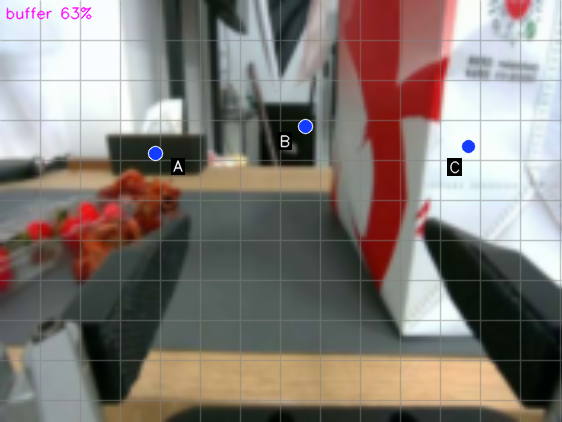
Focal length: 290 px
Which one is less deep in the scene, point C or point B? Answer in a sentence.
Comparing how far point C and point B are from the camera, the nearer is point C.
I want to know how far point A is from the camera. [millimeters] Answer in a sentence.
Relative to the camera, point A sits at a depth of 731 mm.
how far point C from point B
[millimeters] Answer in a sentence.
The estimated distance from point B to point C is 2516 mm.
